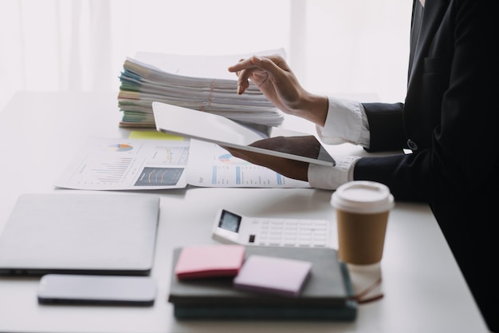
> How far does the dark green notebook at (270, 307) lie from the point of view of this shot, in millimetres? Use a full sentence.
The z-distance from the camera to the dark green notebook at (270, 307) is 1267mm.
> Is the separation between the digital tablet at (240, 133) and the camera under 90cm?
No
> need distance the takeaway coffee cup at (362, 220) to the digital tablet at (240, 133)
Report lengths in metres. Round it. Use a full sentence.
The straight-line distance between the takeaway coffee cup at (362, 220) and the digital tablet at (240, 133) is 0.41m.
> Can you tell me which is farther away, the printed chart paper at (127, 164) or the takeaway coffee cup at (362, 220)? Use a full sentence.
Seen from the camera, of the printed chart paper at (127, 164) and the takeaway coffee cup at (362, 220) the further one is the printed chart paper.
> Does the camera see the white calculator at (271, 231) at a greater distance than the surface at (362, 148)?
No
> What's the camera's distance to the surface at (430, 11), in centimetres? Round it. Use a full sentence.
Relative to the camera, the surface at (430, 11) sits at a depth of 170cm.
